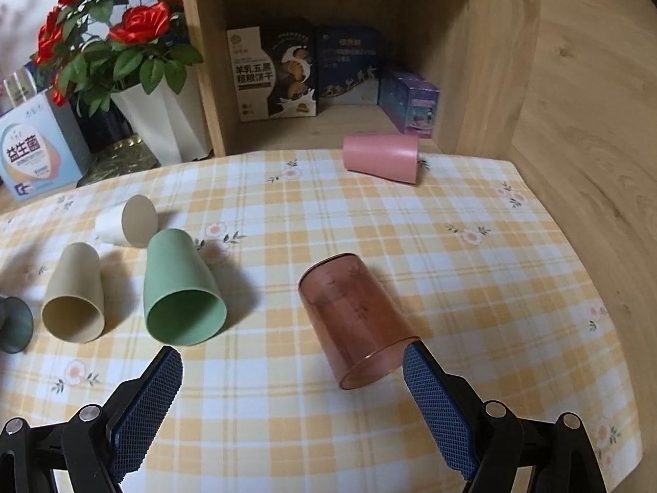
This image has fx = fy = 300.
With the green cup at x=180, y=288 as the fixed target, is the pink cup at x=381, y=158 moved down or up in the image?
Down
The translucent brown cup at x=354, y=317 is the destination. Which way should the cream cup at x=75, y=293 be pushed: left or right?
Right
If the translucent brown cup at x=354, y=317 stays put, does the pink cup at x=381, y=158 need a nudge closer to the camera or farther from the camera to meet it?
Closer
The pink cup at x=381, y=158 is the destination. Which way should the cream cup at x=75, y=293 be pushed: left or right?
Right
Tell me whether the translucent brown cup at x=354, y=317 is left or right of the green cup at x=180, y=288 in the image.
Right
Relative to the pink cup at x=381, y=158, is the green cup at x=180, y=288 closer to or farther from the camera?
Closer
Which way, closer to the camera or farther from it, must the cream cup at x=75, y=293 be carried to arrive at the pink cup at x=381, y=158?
Farther
